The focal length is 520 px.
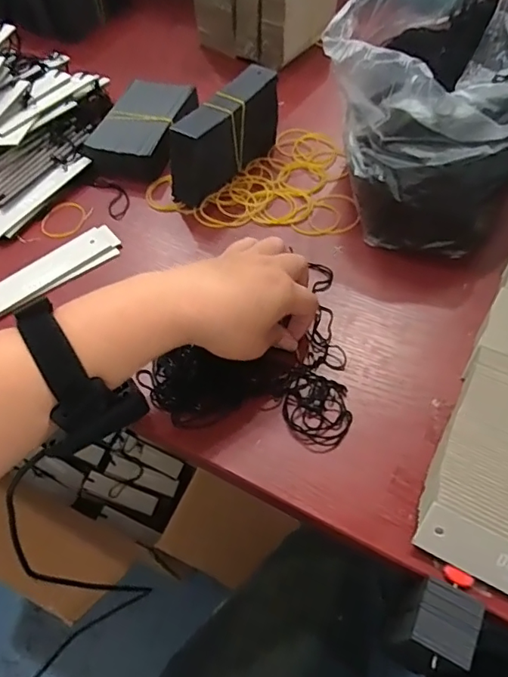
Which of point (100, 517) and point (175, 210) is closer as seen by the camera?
point (175, 210)

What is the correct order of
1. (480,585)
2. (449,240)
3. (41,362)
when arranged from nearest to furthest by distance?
(41,362) < (480,585) < (449,240)

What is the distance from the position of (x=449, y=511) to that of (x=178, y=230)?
1.097 ft

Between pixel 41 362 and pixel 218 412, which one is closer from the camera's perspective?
pixel 41 362

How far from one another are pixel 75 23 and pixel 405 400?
25.94 inches

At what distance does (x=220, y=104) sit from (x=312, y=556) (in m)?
0.449

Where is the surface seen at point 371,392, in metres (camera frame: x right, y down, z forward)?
(0.087, 0.040, 0.391)

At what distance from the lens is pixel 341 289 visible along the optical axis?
447 mm

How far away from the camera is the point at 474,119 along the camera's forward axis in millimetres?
385

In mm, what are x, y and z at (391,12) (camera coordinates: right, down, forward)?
(124, -294, 466)

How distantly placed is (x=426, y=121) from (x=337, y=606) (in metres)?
0.451

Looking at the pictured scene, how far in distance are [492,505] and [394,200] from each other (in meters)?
0.244

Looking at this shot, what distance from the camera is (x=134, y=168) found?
53.7cm

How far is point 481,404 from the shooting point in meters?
0.348

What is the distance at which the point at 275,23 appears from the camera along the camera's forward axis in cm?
59.6

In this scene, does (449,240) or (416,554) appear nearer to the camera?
(416,554)

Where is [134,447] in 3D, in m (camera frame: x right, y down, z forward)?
(-0.215, 0.195, 0.924)

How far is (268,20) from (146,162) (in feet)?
0.776

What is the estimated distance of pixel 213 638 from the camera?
50.7 cm

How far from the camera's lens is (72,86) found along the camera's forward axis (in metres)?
0.560

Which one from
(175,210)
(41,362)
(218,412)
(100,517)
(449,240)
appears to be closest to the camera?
(41,362)

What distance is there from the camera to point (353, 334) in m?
0.421

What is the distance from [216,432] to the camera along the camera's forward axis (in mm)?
378
